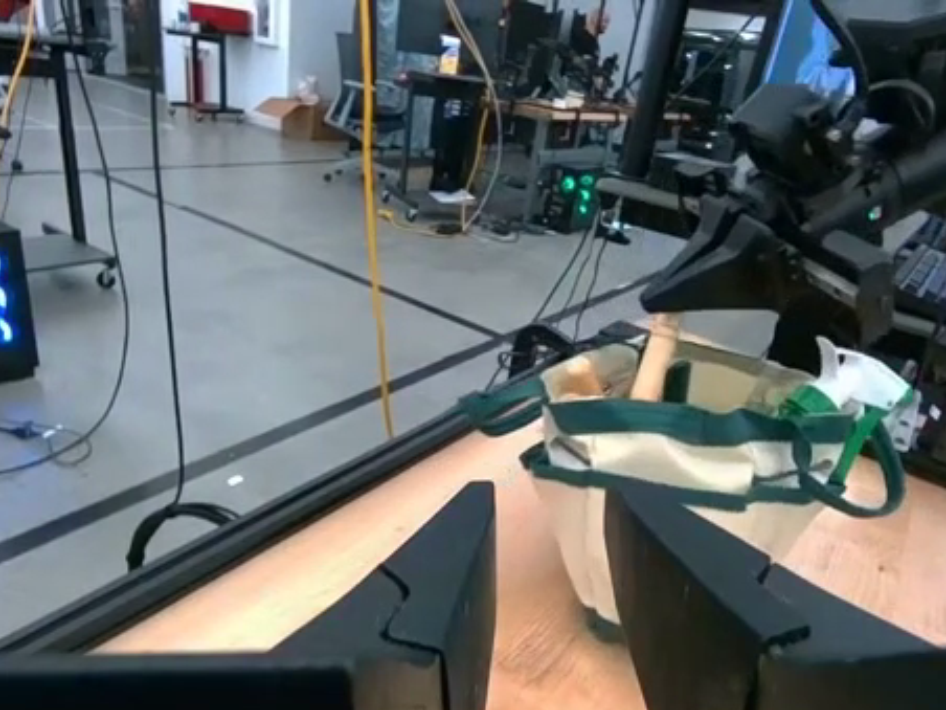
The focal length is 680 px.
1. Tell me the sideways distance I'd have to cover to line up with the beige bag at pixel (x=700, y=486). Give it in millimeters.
104 millimetres right
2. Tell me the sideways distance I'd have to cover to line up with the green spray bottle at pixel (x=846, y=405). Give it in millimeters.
198 millimetres right
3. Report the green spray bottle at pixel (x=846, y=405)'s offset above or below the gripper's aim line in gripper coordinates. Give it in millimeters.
89 millimetres down
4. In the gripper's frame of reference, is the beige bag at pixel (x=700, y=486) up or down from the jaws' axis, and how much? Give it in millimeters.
119 millimetres down
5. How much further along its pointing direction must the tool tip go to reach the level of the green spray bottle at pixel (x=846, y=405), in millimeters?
~264 millimetres
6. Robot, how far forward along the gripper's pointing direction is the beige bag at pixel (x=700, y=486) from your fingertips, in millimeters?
~223 millimetres
